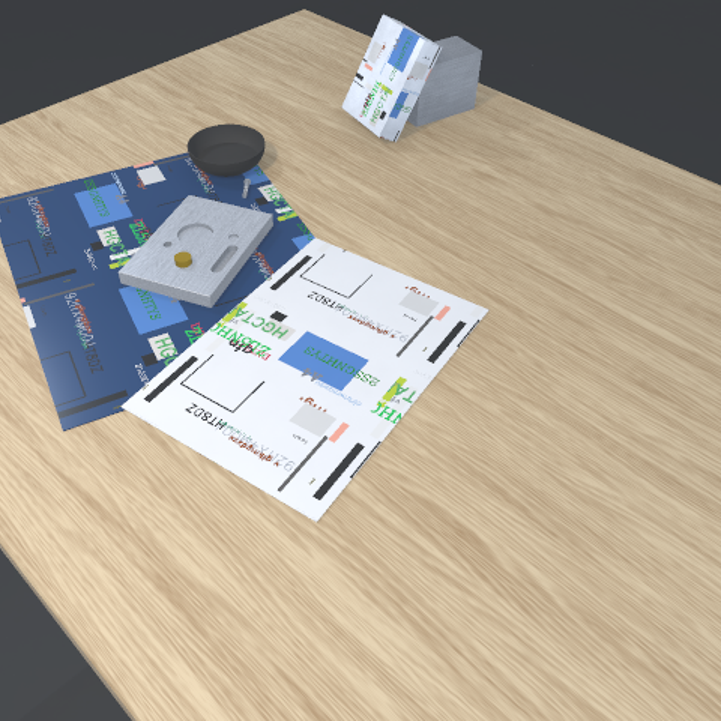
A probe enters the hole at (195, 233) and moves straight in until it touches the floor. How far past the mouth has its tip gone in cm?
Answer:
0.5 centimeters
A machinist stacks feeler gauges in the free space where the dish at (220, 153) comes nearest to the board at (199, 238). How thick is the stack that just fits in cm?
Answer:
5.3 centimeters
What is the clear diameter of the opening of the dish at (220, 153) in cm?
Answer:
9.1 centimeters
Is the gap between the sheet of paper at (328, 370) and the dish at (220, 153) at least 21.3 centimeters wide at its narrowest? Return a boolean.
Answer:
false
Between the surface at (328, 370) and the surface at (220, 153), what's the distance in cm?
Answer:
39.0 centimeters
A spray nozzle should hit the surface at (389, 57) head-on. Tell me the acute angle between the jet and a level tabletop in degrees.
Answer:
29°
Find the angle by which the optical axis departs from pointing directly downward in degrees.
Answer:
45°
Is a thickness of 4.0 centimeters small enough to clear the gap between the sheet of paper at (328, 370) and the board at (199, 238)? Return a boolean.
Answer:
false
